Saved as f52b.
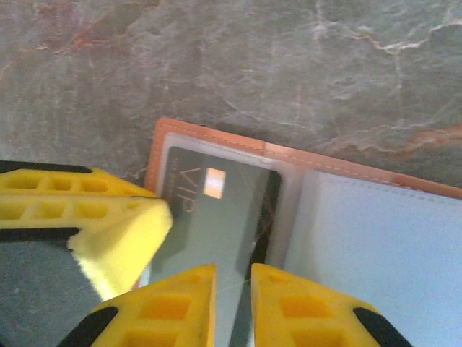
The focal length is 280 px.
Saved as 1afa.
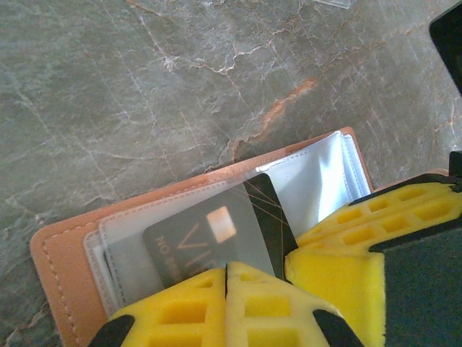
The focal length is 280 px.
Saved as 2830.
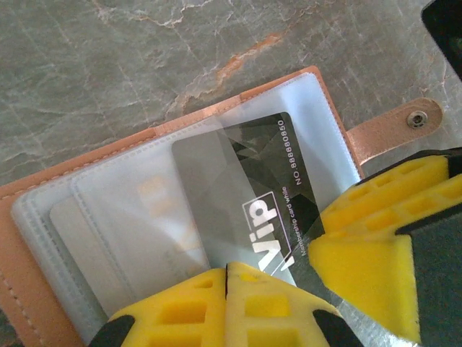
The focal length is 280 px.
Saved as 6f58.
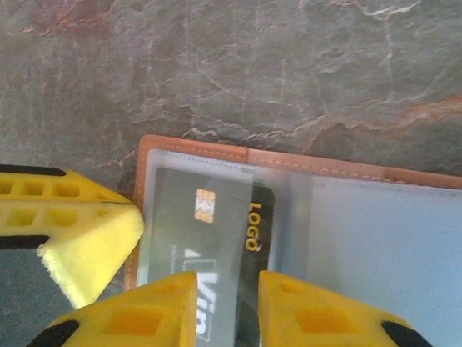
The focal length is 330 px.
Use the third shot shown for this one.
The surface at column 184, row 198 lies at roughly 0.091 meters from the camera.
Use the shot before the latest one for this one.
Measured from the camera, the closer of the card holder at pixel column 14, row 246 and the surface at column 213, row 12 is the card holder at pixel column 14, row 246.
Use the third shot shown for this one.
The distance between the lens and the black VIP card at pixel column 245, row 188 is 0.102 meters.
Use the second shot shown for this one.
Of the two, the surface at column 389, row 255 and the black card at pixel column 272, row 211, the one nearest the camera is the surface at column 389, row 255.
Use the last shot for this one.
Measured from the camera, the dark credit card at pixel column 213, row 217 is 0.116 meters away.
